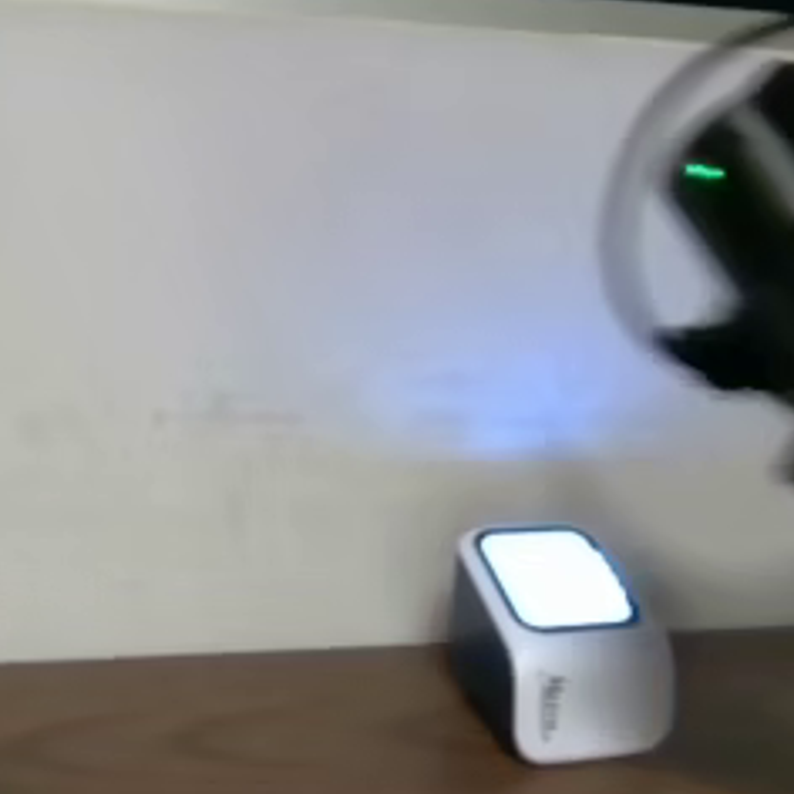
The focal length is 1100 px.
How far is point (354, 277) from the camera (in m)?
0.606
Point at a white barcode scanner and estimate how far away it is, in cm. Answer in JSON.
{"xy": [556, 647], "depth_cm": 53.5}
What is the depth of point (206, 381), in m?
0.608
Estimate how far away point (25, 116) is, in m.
0.548
